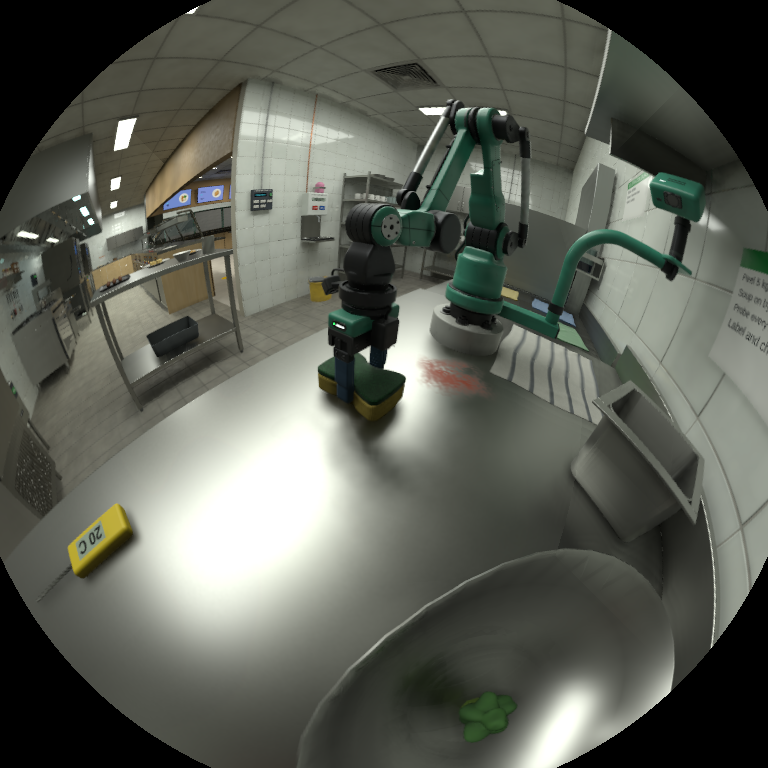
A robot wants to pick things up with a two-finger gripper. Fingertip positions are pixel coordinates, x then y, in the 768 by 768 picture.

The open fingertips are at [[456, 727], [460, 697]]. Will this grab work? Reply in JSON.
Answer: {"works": false, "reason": "too_narrow"}

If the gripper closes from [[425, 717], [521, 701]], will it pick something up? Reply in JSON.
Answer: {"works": true}

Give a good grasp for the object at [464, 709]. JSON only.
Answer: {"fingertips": [[441, 739], [503, 679]]}

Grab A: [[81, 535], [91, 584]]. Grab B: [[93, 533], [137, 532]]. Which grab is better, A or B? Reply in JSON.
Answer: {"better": "A", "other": "finger_hits_object"}

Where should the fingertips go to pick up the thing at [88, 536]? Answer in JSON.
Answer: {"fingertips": [[82, 529], [113, 572]]}

